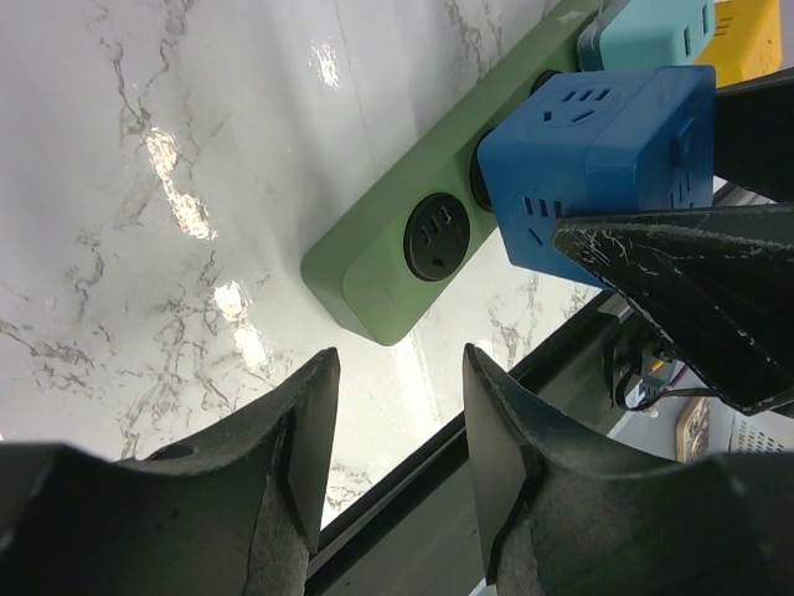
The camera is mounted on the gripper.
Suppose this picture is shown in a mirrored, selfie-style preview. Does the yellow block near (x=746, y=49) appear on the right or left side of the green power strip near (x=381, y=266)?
Left.
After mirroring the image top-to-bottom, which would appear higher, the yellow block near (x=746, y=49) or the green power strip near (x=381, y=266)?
The green power strip.
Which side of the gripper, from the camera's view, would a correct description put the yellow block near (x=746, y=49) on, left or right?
Right.
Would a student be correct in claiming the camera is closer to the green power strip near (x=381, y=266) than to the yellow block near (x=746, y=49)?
Yes.
